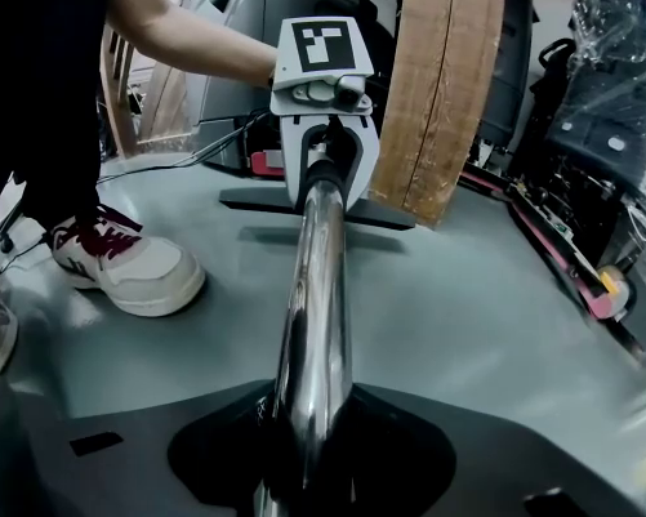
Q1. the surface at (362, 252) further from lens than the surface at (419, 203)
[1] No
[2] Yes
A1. [1]

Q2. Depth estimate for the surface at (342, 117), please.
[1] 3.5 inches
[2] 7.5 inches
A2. [2]

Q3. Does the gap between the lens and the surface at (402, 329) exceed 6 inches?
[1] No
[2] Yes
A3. [2]

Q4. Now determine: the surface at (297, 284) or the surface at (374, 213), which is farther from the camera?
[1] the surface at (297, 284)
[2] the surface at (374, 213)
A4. [2]

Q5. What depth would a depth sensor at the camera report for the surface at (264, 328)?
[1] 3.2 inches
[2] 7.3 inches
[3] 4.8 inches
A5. [2]

